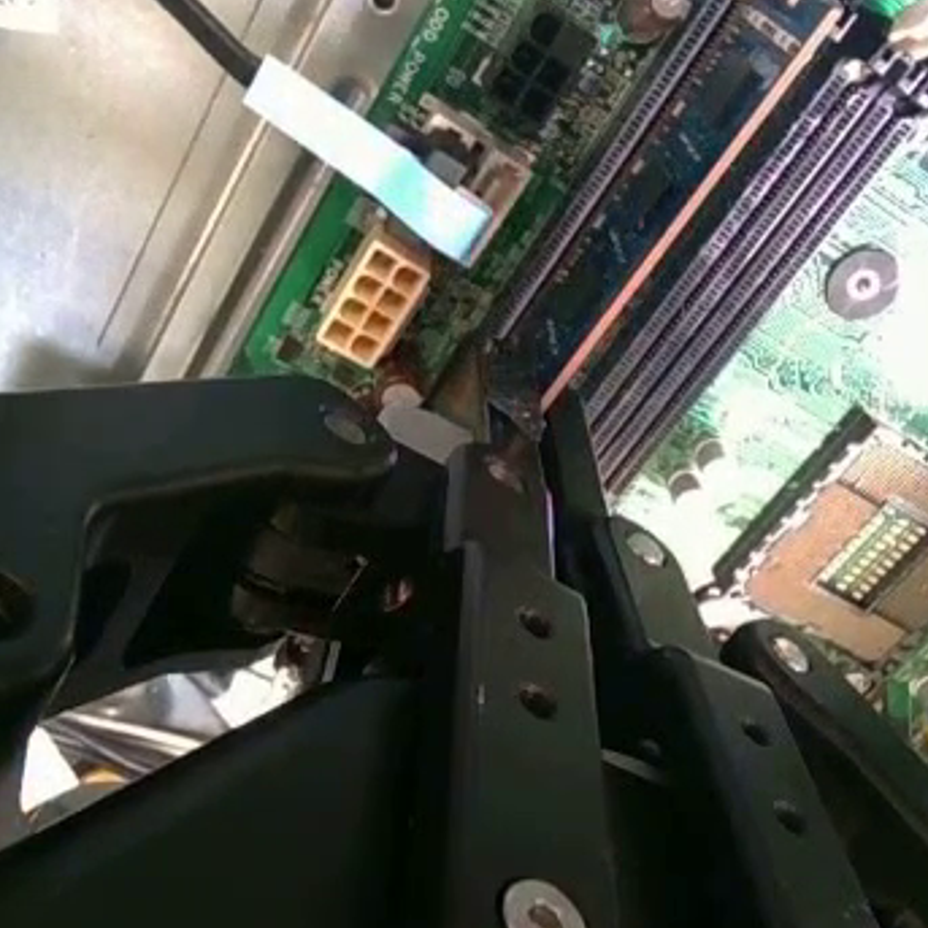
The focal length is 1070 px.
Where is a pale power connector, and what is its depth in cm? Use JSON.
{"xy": [372, 304], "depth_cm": 15.9}
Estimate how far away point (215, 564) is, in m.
0.103
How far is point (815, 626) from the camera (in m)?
0.206
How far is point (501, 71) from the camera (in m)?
0.152
